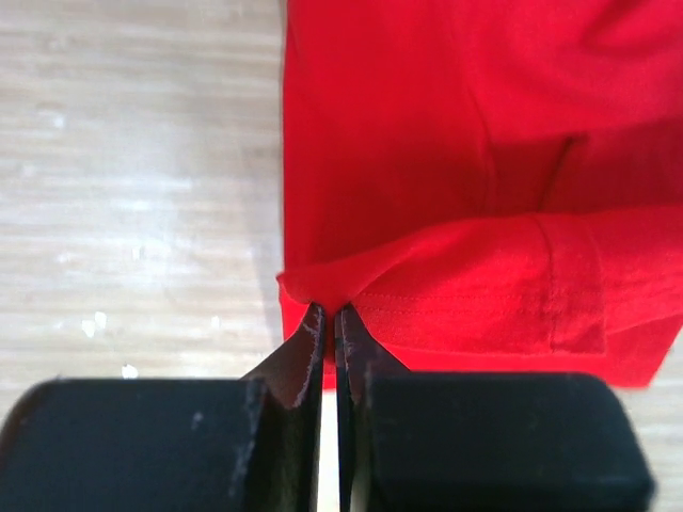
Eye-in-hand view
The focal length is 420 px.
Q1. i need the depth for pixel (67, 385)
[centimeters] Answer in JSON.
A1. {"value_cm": 3.3}

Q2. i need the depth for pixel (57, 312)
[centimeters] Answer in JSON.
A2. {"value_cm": 24.0}

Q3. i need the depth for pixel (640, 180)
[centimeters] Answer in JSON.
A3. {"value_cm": 22.0}

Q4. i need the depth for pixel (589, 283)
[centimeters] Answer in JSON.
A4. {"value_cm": 16.2}

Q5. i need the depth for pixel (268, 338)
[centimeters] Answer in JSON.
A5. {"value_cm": 26.0}

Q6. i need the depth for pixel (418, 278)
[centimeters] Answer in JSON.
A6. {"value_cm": 15.6}

